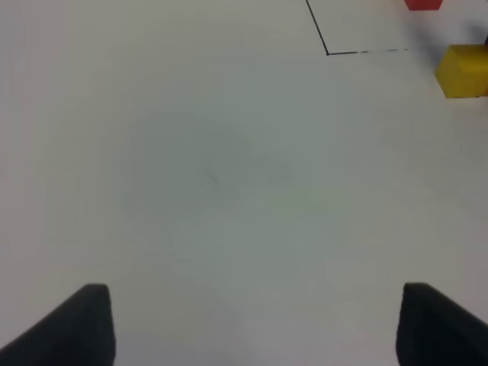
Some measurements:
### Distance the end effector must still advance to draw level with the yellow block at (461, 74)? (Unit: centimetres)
36.9

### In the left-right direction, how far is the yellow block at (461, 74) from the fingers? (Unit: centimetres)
right 21.2

